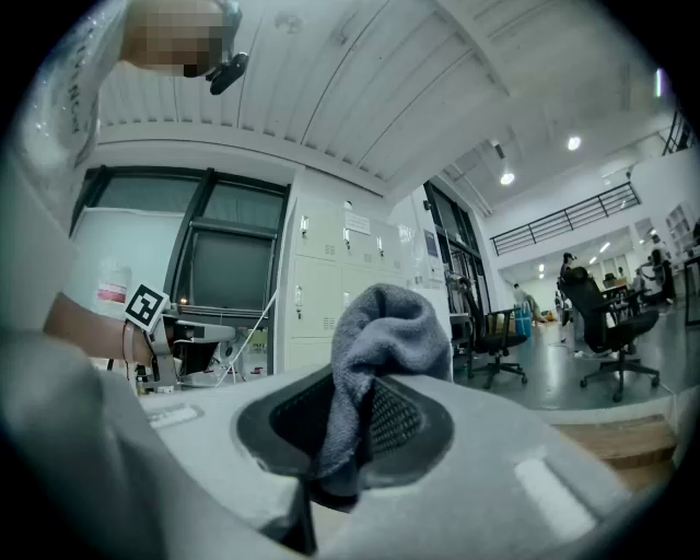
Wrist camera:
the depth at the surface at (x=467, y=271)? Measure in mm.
Somewhere near 3809 mm.
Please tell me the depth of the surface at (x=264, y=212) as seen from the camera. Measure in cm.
170.8 cm, roughly.
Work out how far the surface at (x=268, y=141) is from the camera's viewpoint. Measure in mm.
Close to 1386 mm.
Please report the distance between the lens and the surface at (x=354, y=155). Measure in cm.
Looks like 176.0 cm.
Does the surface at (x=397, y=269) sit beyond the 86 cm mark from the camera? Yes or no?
Yes
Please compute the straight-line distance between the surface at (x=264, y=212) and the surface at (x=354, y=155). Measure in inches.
51.1 in or so.
